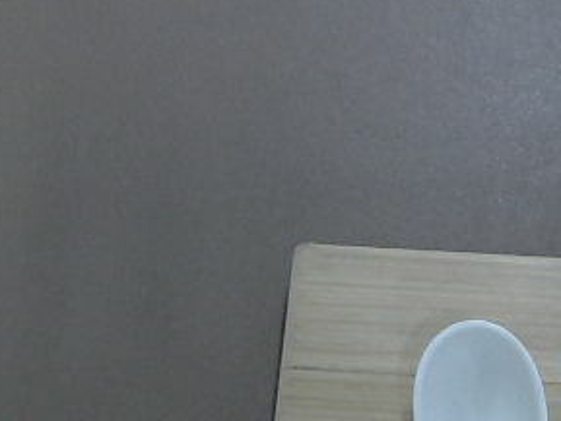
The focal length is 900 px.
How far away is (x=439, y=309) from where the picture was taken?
0.876 feet

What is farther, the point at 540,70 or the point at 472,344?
the point at 540,70

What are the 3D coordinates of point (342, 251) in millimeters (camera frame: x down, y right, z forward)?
(13, 19, 279)

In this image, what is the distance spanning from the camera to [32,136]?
32.5 cm

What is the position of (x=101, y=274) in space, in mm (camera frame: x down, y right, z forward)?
(21, -57, 300)

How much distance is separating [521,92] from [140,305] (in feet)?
0.494

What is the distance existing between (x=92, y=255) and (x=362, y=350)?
0.319 feet

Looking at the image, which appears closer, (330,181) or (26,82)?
(330,181)

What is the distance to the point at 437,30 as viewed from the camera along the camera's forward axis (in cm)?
33.0

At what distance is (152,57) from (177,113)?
0.085 feet

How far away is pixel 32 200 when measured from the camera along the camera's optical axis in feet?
1.032

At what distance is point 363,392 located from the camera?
0.258 metres

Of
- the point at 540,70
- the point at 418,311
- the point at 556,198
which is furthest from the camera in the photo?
the point at 540,70

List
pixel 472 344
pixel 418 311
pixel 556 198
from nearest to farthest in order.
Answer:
pixel 472 344 < pixel 418 311 < pixel 556 198

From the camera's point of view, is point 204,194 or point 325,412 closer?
point 325,412

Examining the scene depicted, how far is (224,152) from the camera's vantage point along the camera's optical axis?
0.316 metres

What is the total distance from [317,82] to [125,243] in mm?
88

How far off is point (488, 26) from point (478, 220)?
0.261 ft

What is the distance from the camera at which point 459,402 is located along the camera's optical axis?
239 millimetres

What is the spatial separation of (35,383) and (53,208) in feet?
0.195

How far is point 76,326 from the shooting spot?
0.964 feet

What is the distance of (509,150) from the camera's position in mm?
306

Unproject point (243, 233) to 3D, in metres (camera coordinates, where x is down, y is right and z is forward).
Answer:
(0.008, -0.012, 0.302)
